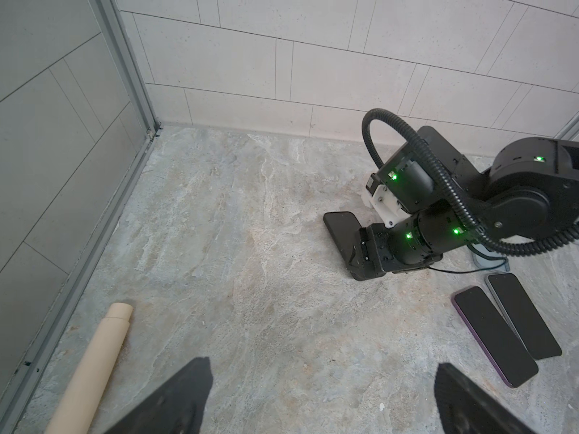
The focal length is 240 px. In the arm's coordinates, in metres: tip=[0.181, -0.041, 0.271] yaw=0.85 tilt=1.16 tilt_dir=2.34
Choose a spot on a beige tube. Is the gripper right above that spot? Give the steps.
Beige tube: at (79, 404)
Where the gripper would land: (283, 421)
Error right in the picture ≈ -0.217 m
Error up in the picture ≈ 0.013 m
Picture right, in the arm's axes = (cos(yaw), sin(yaw)) = (cos(0.85), sin(0.85)) = (0.660, 0.751)
Picture up, in the arm's axes = (-sin(yaw), cos(yaw)) = (-0.751, 0.660)
Move = error right · picture right + error up · picture up = -0.217 · (0.660, 0.751) + 0.013 · (-0.751, 0.660) = (-0.153, -0.154) m
Goal = tip + move = (0.181, -0.041) + (-0.153, -0.154) = (0.028, -0.195) m
Length of the move = √((-0.153)² + (-0.154)²) = 0.217 m
Lined up (within 0.02 m)? 0.217 ≥ 0.02, so no
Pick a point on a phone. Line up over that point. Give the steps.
Phone: at (506, 351)
Where the gripper would land: (283, 421)
Error right in the picture ≈ 0.353 m
Error up in the picture ≈ 0.086 m
Picture right, in the arm's axes = (cos(yaw), sin(yaw)) = (cos(0.85), sin(0.85)) = (0.660, 0.751)
Picture up, in the arm's axes = (-sin(yaw), cos(yaw)) = (-0.751, 0.660)
Move = error right · picture right + error up · picture up = 0.353 · (0.660, 0.751) + 0.086 · (-0.751, 0.660) = (0.168, 0.322) m
Goal = tip + move = (0.181, -0.041) + (0.168, 0.322) = (0.349, 0.281) m
Length of the move = √(0.168² + 0.322²) = 0.363 m
Lined up before the move (within 0.02 m)? 0.363 ≥ 0.02, so no
